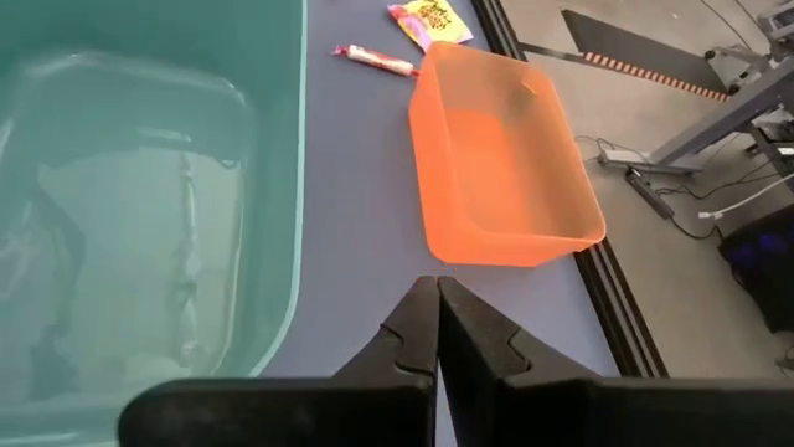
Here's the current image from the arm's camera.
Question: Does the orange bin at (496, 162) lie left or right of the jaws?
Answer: right

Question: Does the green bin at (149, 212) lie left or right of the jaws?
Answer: left

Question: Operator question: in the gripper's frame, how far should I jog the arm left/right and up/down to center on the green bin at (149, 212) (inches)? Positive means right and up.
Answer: (-6.6, -1.0)

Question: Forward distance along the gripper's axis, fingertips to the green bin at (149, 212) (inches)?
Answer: 5.5

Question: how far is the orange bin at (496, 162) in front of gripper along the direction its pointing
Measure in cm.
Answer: 29.2

